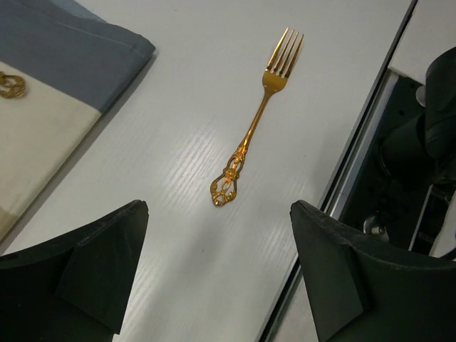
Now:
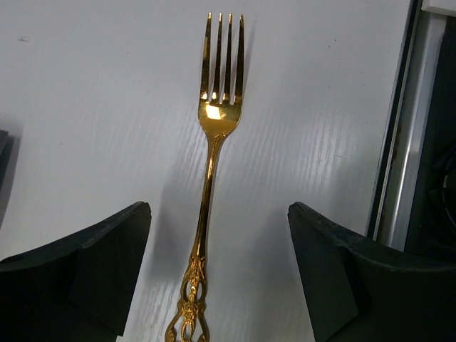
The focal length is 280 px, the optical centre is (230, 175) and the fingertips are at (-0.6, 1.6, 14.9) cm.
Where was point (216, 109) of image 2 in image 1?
[274, 76]
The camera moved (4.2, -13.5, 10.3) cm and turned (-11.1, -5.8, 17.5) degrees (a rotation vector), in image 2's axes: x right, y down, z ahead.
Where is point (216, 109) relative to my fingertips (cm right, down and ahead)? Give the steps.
Same point in image 1: (274, 76)
Lens distortion: small
Corrected for the turn = (274, 76) rotated by (11.1, 5.8, -17.5) degrees = (264, -7)
Shift in y = -7 - 109 = -116 px
Pixels from centre = -7 - 175 = -182 px
Depth = (focal length * move down - pixels from centre * move ahead) / shift = (280 * (-13.5) - (-182) * 10.3) / (-116) = (-3780 - (-1874.6)) / (-116) = -1905.4 / (-116) = 16.4 cm
Right of the camera = (x - centre x) * depth / focal length = (216 - 230) * 16.4 / 280 = -0.8 cm
Down from the camera = (y - centre y) * depth / focal length = (109 - 175) * 16.4 / 280 = -3.9 cm
Offset = (right, down, depth) - fingertips = (-0.8, -3.9, 16.4) - (-0.6, 1.6, 14.9) = (-0.2, -5.5, 1.5) cm
Would the fingertips close on that exact spot? no
